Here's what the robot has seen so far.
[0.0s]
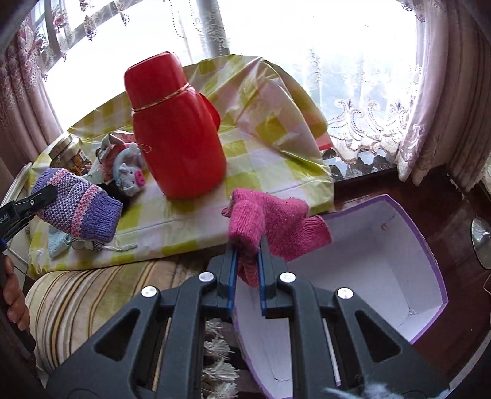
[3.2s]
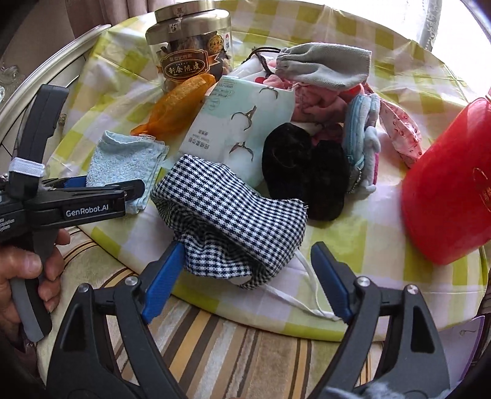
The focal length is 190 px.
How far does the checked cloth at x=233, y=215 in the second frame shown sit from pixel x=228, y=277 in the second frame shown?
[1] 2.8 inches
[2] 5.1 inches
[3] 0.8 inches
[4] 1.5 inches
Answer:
4
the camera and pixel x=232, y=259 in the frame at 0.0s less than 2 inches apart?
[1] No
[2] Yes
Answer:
1
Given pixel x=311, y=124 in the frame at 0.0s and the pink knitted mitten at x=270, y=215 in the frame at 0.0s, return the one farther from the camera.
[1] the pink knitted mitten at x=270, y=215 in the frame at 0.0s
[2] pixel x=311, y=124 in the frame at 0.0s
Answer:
2
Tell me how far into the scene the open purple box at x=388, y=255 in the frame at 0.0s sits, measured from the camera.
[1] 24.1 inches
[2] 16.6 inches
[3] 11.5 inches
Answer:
3
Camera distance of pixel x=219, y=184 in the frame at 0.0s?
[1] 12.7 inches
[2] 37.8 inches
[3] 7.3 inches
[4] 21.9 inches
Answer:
1
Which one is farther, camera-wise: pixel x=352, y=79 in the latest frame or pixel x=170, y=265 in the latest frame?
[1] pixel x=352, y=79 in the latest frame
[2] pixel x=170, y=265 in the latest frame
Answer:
1
